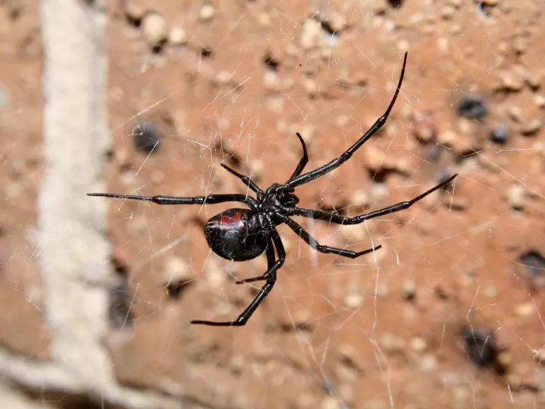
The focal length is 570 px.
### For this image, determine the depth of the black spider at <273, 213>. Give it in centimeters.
about 6.9 centimeters

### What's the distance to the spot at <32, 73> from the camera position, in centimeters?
about 6.2 centimeters

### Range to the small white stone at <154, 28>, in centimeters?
about 6.0 centimeters

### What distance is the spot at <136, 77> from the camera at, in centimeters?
about 6.1 centimeters

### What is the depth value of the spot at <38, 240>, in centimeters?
about 6.5 centimeters

